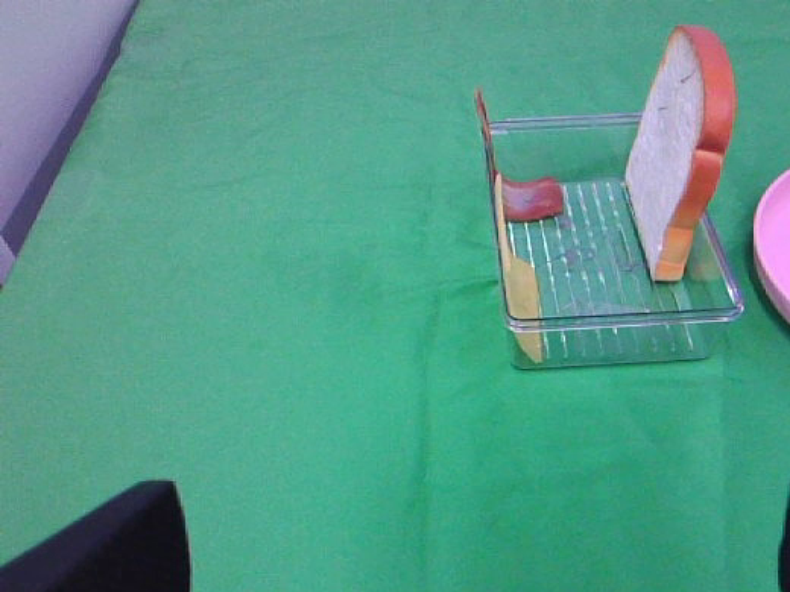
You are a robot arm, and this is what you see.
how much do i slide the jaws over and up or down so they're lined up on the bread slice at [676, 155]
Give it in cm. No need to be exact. Centering the claw on the bread slice at [676, 155] means moving it 12 centimetres right and 1 centimetre up.
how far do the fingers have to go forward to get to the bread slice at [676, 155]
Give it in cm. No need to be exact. Projected onto the approach axis, the distance from the fingertips to the bread slice at [676, 155] comes to 35 centimetres.
